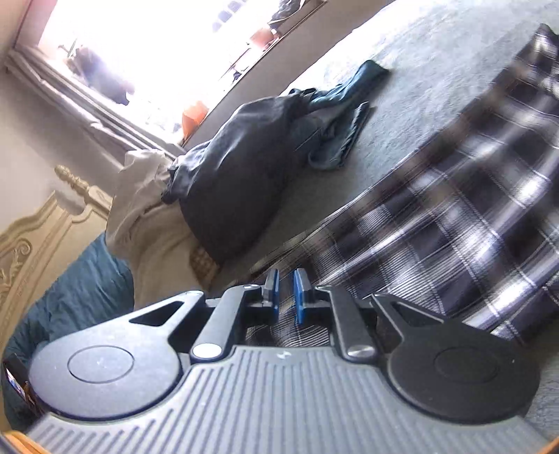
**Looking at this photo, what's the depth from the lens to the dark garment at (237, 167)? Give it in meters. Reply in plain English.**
The distance between the lens and the dark garment at (237, 167) is 0.375 m.

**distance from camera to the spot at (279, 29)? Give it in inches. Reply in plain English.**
The depth of the spot at (279, 29) is 50.5 in.

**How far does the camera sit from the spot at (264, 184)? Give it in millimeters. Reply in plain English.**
In camera coordinates, the spot at (264, 184) has a depth of 383 mm.

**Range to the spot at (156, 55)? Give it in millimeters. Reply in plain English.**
The spot at (156, 55) sits 1653 mm from the camera.

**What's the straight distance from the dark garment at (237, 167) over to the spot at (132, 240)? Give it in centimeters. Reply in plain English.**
Taking depth into account, the dark garment at (237, 167) and the spot at (132, 240) are 25.2 cm apart.

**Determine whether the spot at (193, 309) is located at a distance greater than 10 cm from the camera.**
No

